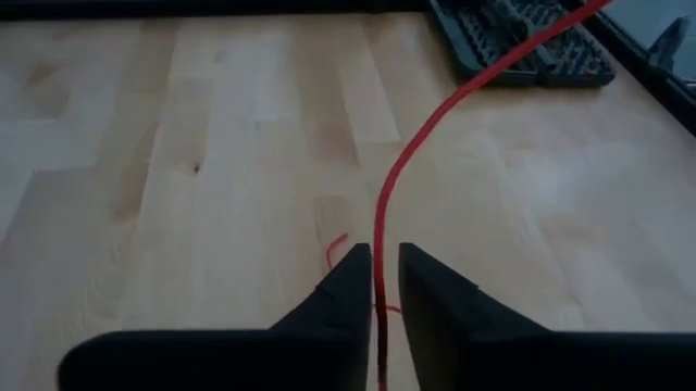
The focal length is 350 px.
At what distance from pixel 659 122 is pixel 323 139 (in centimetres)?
34.7

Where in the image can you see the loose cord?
(457, 92)

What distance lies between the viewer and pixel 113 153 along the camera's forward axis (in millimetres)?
289

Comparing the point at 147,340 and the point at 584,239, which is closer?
the point at 147,340

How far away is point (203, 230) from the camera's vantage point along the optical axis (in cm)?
25.4

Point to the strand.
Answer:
(380,255)

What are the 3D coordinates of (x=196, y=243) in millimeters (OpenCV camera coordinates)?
(-109, 33, 247)

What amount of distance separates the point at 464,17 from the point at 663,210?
0.973ft

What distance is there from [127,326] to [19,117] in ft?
0.759

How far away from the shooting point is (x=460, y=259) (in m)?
0.255

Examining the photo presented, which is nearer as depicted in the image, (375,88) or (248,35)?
(375,88)

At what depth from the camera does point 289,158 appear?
0.982 ft

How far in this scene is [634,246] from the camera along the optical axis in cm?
27.1

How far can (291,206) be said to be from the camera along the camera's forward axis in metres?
0.271

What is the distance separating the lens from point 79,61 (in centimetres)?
35.5

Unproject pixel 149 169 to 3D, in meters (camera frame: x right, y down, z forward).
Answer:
(-0.162, -0.022, 0.282)

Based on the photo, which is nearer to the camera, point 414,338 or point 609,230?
point 414,338

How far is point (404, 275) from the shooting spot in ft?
0.311

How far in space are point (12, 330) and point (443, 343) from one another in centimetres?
26.4
